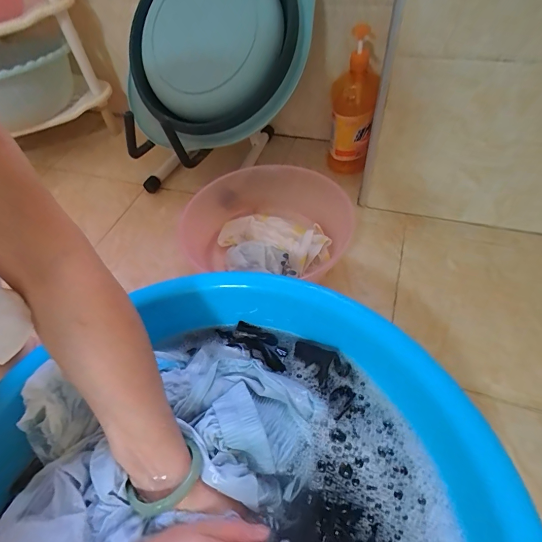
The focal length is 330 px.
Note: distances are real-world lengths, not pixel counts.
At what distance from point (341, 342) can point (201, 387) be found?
0.536 ft

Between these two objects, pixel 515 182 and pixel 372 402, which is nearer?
pixel 372 402

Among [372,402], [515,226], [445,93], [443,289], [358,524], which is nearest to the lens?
[358,524]

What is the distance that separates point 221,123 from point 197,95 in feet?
0.231

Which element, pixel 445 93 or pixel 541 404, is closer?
pixel 541 404

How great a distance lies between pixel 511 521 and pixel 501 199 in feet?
1.734

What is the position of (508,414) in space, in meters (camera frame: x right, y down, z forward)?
(0.312, 0.189, 0.439)

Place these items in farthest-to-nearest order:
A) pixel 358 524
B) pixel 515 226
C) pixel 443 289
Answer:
pixel 515 226
pixel 443 289
pixel 358 524

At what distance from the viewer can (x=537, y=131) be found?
0.510m

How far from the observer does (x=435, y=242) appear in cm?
63.2

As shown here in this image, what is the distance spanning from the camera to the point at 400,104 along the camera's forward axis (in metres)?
0.523

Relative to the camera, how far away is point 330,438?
346mm

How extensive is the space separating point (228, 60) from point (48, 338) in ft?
1.860

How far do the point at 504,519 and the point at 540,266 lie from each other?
0.470m

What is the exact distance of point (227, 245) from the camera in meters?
0.631

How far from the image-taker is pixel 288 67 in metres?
0.570

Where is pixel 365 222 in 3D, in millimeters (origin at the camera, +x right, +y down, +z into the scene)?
(190, -99, 677)

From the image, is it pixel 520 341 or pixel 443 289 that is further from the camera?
pixel 443 289

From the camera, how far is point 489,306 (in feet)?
1.737

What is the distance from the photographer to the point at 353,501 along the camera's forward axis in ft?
1.028

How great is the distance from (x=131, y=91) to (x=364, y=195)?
52.9 cm

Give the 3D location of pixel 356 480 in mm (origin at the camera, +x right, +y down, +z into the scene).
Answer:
(82, 201, 321)

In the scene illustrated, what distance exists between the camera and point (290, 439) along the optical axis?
0.350 m
